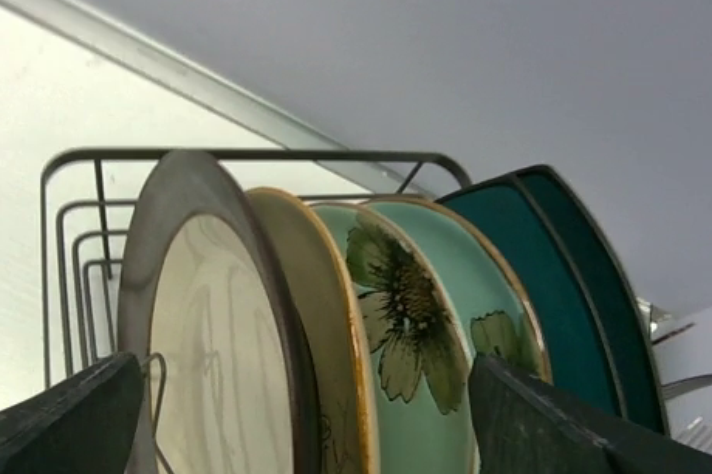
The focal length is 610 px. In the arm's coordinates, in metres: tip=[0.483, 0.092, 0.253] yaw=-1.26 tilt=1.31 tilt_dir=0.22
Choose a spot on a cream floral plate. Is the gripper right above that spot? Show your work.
Cream floral plate: at (336, 408)
Spot straight below the gripper: (201, 452)
Offset right in the image ≈ 0.031 m
Offset up in the image ≈ 0.004 m
Image right, in the arm's axes = (cos(yaw), sin(yaw)) = (cos(-1.26), sin(-1.26)) = (0.306, -0.952)
Image up, in the arm's axes = (-sin(yaw), cos(yaw)) = (0.952, 0.306)
Move = offset right × image right + offset up × image up = 0.031 × (0.306, -0.952) + 0.004 × (0.952, 0.306) = (0.013, -0.028) m
New position = tip + move = (0.483, 0.092) + (0.013, -0.028) = (0.496, 0.064) m
Length of the move = √(0.013² + (-0.028)²) = 0.031 m
Lined up (within 0.02 m)? 0.031 ≥ 0.02, so no
